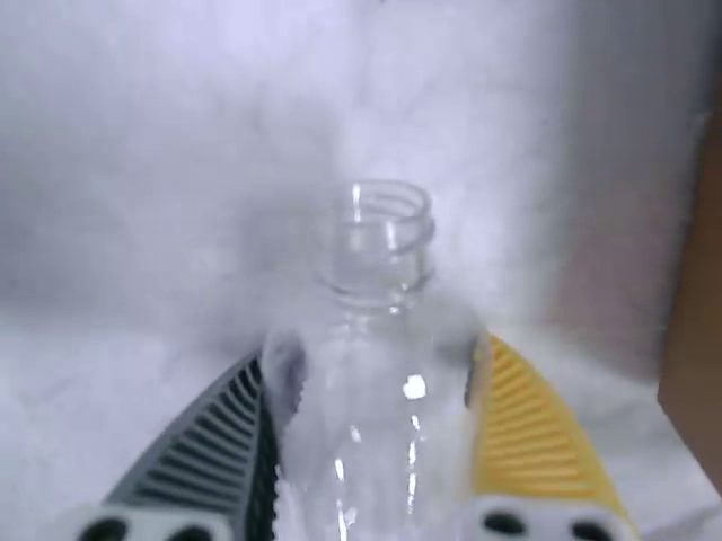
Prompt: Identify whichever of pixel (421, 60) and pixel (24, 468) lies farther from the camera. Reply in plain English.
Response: Measured from the camera, the farther of pixel (421, 60) and pixel (24, 468) is pixel (24, 468).

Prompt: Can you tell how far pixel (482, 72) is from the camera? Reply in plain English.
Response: Pixel (482, 72) sits 9.4 centimetres from the camera.

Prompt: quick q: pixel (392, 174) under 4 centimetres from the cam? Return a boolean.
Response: false

